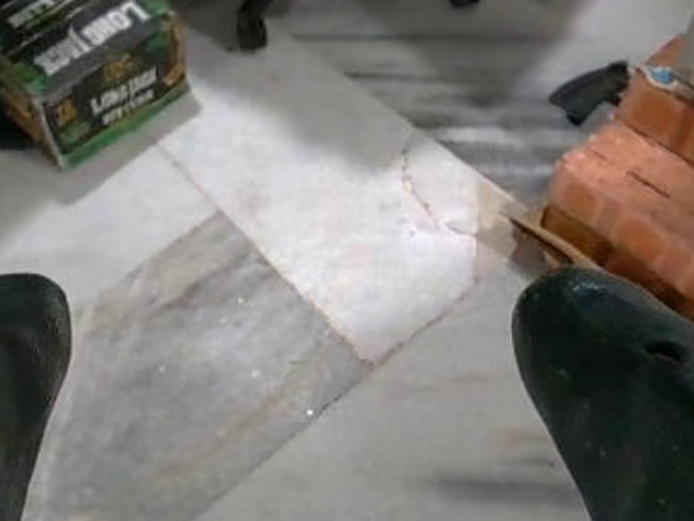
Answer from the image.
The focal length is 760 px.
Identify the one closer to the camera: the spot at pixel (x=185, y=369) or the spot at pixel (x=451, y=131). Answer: The spot at pixel (x=185, y=369).
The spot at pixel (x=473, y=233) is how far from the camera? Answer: Around 95 centimeters.
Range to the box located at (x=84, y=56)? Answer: Around 95 centimeters.
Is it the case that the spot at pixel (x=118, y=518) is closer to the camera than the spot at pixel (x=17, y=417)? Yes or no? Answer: No.
